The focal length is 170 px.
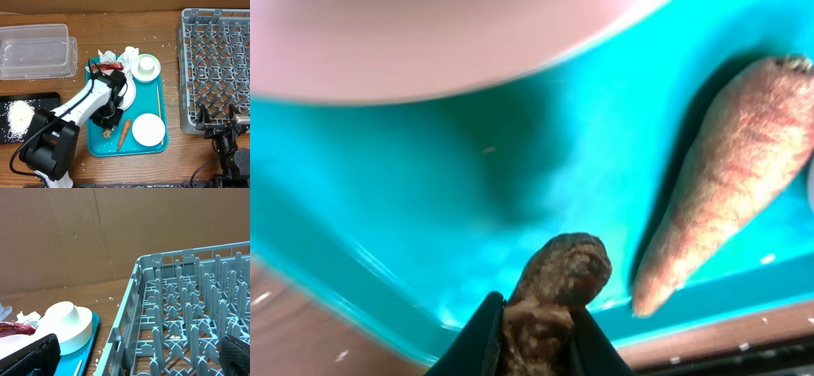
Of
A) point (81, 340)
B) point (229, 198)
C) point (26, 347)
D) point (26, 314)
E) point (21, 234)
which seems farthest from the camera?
point (21, 234)

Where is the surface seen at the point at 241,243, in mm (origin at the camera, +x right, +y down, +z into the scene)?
(296, -99, 402)

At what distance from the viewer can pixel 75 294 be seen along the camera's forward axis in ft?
2.023

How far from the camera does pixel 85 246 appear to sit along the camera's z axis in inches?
24.36

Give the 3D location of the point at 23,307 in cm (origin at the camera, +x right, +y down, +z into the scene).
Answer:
(-34.9, 8.9, 61.3)

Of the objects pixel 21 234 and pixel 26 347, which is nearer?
pixel 26 347

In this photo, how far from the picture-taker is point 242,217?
0.505m

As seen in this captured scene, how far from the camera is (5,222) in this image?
619mm

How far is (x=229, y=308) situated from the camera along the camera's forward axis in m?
0.361

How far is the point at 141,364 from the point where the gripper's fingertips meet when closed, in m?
0.227

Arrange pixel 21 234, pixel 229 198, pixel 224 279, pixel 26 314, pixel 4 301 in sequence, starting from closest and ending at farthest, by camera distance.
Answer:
pixel 224 279 → pixel 229 198 → pixel 26 314 → pixel 21 234 → pixel 4 301

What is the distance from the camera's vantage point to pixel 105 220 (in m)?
0.567

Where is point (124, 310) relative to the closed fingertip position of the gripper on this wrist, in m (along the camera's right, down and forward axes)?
(-0.008, 0.011, 0.172)

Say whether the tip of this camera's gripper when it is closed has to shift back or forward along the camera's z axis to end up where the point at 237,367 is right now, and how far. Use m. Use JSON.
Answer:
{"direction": "back", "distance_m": 0.019}

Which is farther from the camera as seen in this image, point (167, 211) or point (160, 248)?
point (160, 248)

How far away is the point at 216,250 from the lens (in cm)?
46.1

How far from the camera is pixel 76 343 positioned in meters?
0.343

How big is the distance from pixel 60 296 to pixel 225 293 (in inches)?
21.19

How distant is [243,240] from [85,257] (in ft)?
1.831

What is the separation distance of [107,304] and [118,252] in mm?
205

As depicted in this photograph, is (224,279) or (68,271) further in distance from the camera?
(68,271)

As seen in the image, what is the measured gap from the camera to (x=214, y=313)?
33.4 centimetres

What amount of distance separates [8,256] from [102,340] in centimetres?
55.0

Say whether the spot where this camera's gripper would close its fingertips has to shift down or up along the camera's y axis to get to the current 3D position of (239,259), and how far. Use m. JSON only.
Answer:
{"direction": "up", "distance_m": 0.092}

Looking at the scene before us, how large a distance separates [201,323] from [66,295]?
18.71 inches

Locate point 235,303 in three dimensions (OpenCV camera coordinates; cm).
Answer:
(24.4, 4.8, 35.4)

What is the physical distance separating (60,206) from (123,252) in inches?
9.92
